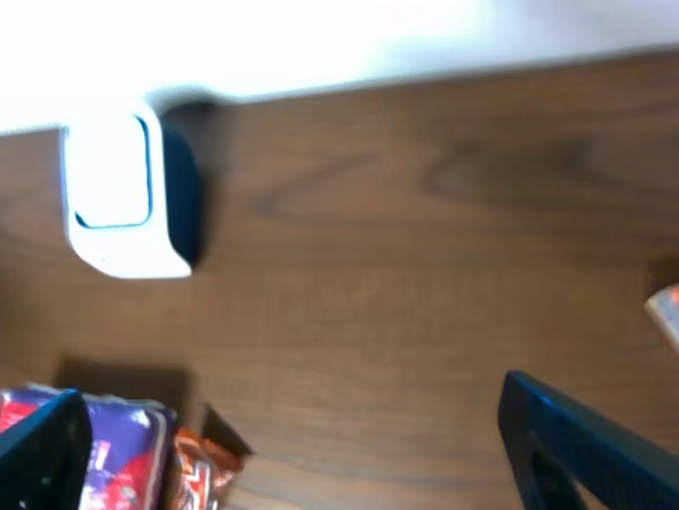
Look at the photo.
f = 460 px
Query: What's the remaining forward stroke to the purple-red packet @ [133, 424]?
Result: 0.162 m
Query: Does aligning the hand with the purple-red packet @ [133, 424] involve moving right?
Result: no
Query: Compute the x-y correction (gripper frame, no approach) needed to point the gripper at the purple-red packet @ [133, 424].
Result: left: 0.102 m; down: 0.164 m
